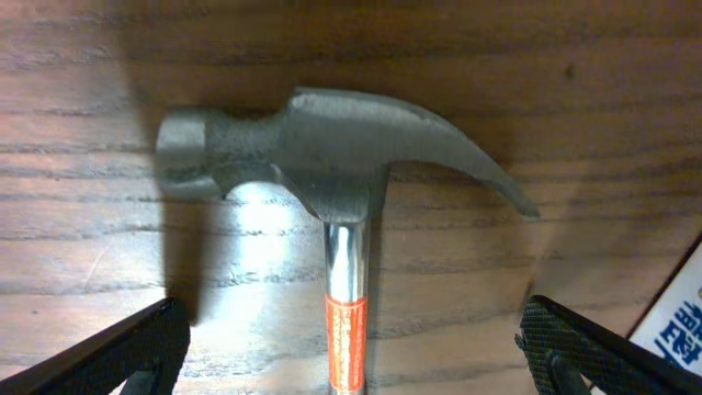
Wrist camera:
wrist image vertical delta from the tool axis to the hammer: Up by 0.052 m
